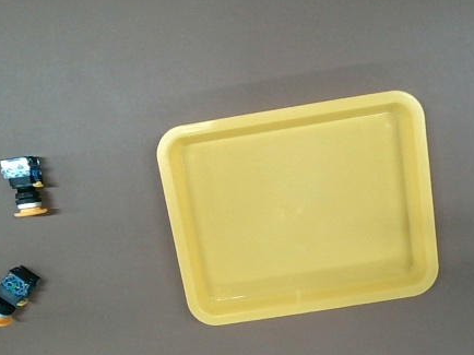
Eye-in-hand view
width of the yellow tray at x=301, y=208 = 33 cm.
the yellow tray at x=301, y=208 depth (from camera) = 56 cm.
